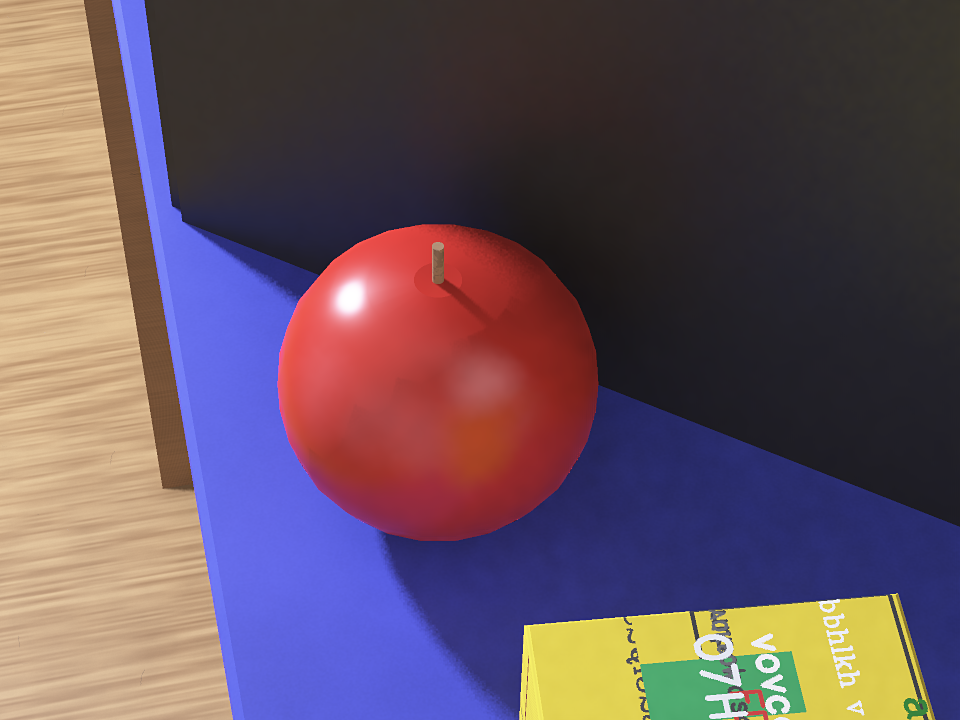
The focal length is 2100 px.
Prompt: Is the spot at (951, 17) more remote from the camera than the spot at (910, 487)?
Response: no

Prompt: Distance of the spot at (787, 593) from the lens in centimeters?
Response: approx. 47.2 centimetres

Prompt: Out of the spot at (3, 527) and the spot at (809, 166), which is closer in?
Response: the spot at (809, 166)

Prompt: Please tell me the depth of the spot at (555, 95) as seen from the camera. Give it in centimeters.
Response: approx. 45.2 centimetres

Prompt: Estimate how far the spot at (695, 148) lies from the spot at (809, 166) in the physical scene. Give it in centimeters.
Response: approx. 2.6 centimetres

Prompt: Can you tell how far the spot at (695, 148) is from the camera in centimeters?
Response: approx. 44.3 centimetres

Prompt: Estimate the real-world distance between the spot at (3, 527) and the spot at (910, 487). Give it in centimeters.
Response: approx. 99.5 centimetres

